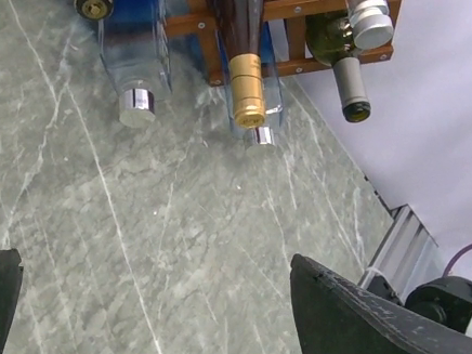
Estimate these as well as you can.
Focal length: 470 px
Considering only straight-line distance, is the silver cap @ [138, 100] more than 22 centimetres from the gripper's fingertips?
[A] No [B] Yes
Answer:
[B]
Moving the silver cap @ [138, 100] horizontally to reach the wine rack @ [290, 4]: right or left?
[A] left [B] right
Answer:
[B]
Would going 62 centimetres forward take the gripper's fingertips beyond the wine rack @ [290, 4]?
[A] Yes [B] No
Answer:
[A]
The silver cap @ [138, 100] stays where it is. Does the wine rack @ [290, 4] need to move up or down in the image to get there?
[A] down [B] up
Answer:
[A]
